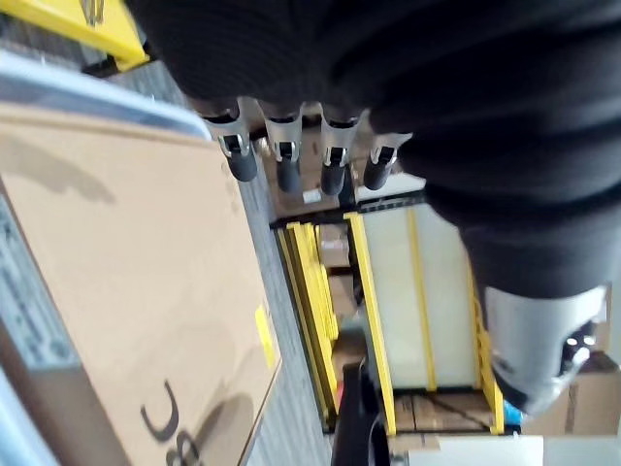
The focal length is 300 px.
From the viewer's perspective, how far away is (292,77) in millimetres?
77

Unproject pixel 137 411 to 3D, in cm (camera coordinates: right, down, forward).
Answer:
(-13.7, 12.4, 23.4)

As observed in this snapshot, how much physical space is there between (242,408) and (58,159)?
1.082 feet

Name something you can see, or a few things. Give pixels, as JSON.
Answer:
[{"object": "flat brown cardboard sheet", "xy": [115, 282]}]

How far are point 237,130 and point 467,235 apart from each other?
0.11 meters

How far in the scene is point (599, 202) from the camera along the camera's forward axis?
0.248 feet

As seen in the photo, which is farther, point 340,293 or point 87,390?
point 340,293

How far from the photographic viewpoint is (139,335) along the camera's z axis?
0.24 meters

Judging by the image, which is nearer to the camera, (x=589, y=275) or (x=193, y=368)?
(x=589, y=275)

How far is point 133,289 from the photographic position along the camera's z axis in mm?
244

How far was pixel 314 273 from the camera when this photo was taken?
1662 mm

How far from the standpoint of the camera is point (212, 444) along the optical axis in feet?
1.04

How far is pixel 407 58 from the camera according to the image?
0.212ft

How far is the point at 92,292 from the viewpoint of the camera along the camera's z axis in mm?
210

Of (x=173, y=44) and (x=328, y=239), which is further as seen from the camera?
(x=328, y=239)

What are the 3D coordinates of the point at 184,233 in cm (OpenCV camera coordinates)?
(-13.7, -1.7, 31.7)

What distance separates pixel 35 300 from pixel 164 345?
108 mm

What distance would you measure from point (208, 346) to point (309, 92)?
12.40 inches
